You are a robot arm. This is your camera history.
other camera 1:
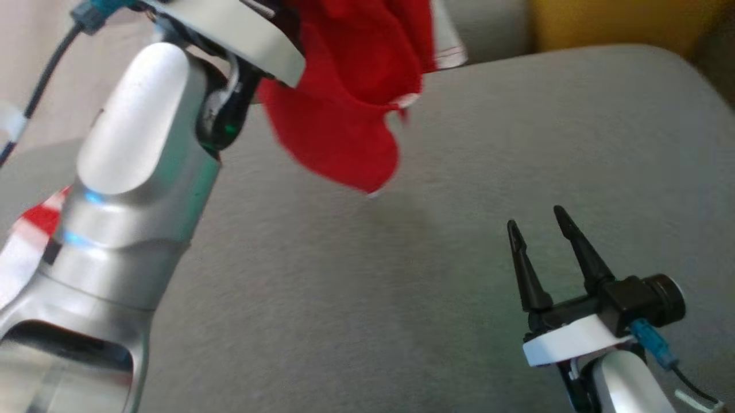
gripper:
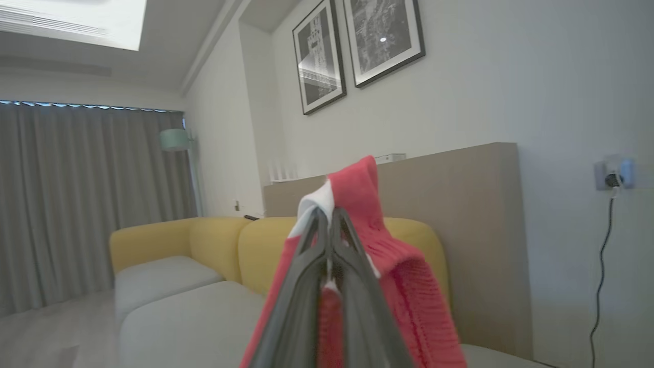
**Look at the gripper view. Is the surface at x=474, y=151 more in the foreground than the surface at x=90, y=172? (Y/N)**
Y

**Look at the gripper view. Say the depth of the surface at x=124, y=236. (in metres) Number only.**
2.31

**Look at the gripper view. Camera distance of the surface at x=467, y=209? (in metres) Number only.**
0.80

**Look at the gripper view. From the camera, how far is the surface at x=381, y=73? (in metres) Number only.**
1.25

